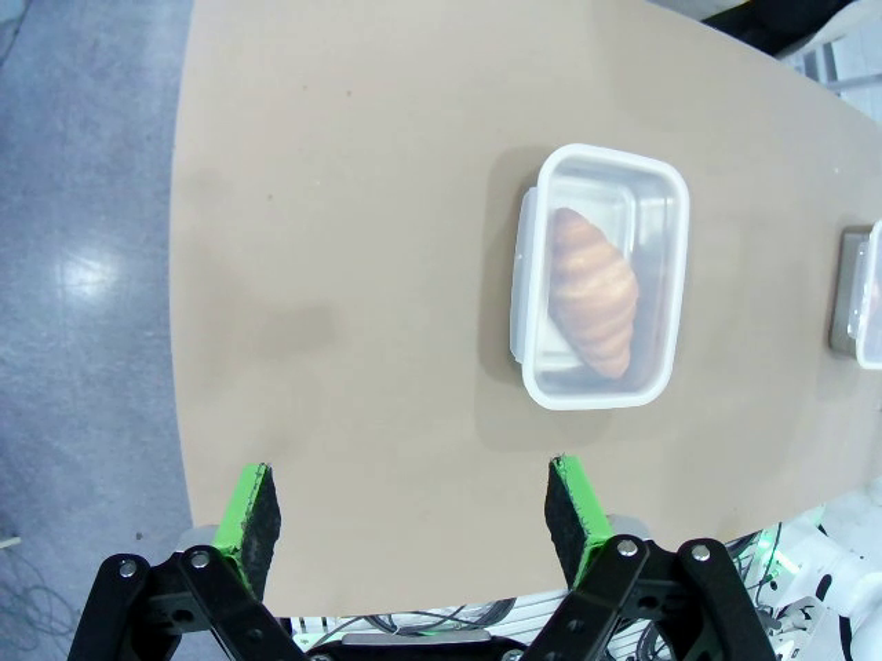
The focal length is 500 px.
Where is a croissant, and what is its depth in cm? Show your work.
Pixel: (596, 291)
Opposite edges: (592, 370), (595, 226)
Apparent span = sqrt((595 - 592)**2 + (370 - 226)**2) = 144 px
True span ~ 12.6 cm
Distance = focal length * true span / apparent span = 500 * 12.6 / 144 = 43.8 cm
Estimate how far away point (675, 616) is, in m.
0.090
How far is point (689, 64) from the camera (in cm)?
39.5
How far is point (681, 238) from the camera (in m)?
0.377
